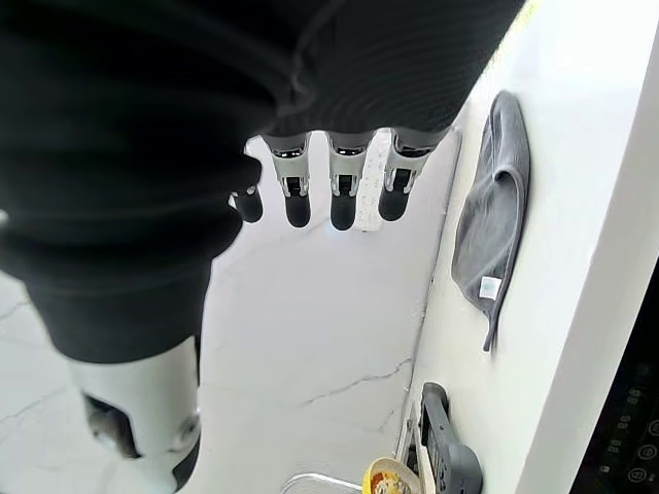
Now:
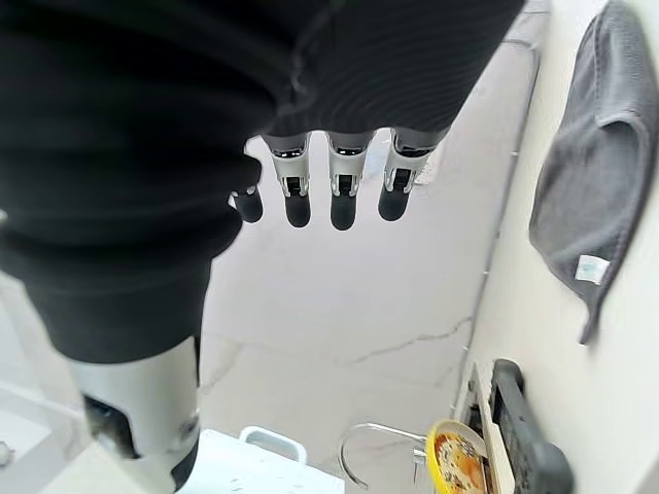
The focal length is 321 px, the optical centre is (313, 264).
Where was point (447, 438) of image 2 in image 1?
[384, 477]
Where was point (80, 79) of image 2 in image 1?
on the gripper
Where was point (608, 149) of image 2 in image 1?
[500, 196]
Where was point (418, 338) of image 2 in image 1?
[363, 380]
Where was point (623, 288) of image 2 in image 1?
[511, 299]
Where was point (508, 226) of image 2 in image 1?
[439, 271]
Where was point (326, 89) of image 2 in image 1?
on the gripper
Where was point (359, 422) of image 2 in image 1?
[301, 472]
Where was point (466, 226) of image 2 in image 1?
[407, 273]
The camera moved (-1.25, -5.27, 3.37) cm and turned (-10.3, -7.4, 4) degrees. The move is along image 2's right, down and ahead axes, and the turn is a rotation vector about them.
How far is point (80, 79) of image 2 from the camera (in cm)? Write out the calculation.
In image 1: it moves with the camera, so can't triangulate
Depth ≈ 3.9 cm
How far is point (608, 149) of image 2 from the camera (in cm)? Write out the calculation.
In image 1: (500, 196)
Lens distortion: small
Corrected for the turn = (500, 196) rotated by (10.3, 7.4, -4) degrees = (567, 106)
Disparity in y = 106 - 149 = -43 px
Pixels from centre = 106 - 264 = -158 px
Depth = (focal length * move down - pixels from centre * move ahead) / disparity = (321 * (-5.27) - (-158) * 3.37) / (-43) = (-1691.67 - (-532.46)) / (-43) = -1159.21 / (-43) = 27.0 cm
